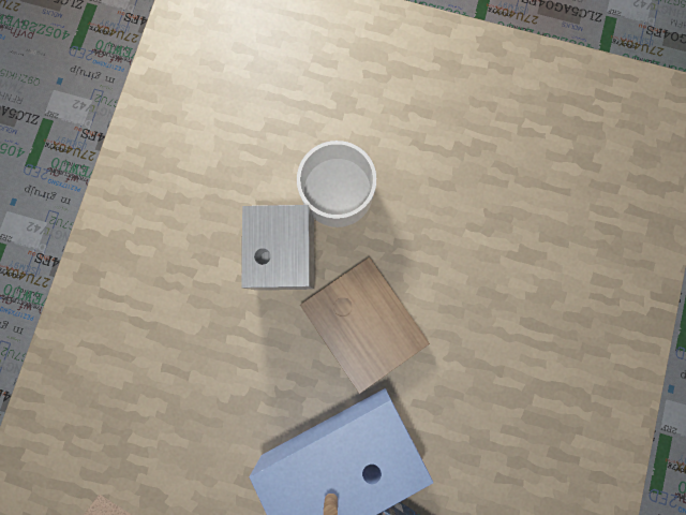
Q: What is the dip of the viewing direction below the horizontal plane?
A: 83 degrees
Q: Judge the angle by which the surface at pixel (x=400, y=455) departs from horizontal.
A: 0 degrees
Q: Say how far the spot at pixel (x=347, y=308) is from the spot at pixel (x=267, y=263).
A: 12.2 centimetres
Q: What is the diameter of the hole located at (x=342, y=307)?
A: 2.4 centimetres
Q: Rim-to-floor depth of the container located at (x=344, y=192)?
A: 5.0 centimetres
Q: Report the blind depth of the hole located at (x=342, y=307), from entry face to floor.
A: 0.4 centimetres
